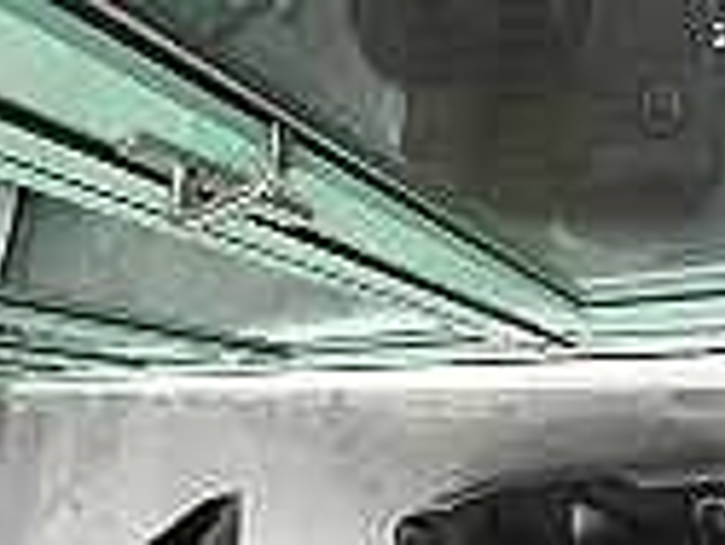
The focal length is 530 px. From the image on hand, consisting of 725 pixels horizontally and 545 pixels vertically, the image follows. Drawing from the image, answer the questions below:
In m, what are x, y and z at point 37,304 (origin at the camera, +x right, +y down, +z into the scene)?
(-0.678, 0.067, 1.060)

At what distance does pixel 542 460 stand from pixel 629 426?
199mm

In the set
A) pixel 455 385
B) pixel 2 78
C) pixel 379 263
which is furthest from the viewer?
pixel 455 385

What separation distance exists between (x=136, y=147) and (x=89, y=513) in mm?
2586

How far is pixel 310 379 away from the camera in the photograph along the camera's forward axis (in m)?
1.701

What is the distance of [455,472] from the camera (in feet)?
4.258

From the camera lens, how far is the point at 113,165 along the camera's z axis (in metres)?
0.412

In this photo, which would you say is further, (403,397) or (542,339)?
(403,397)

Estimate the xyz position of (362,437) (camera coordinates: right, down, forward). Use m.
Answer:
(-0.002, 0.474, 1.503)

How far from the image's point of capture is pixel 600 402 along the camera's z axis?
3.734ft

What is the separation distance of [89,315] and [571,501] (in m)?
1.054

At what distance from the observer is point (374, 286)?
740 mm

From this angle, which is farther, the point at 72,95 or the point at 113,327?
the point at 113,327

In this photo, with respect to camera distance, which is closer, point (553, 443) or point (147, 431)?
point (553, 443)

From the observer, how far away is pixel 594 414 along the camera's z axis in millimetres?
1140

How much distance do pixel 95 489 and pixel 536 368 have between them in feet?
7.122

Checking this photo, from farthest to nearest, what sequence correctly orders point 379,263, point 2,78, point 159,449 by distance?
point 159,449
point 379,263
point 2,78

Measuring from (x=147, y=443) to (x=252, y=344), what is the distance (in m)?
1.028

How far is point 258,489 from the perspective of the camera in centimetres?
171.3

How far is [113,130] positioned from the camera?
38.7 cm

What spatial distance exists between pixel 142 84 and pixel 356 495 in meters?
1.357

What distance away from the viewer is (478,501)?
3.369 feet

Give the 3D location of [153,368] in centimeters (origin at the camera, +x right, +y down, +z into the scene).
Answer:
(-88.9, 40.8, 219.1)
